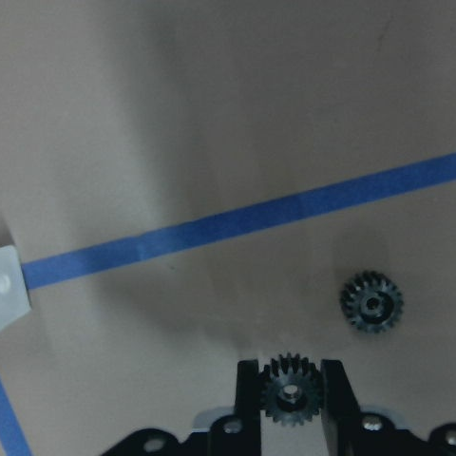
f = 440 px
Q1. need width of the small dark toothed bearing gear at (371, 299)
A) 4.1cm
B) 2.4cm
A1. B) 2.4cm

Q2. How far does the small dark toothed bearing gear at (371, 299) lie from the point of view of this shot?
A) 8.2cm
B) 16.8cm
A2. B) 16.8cm

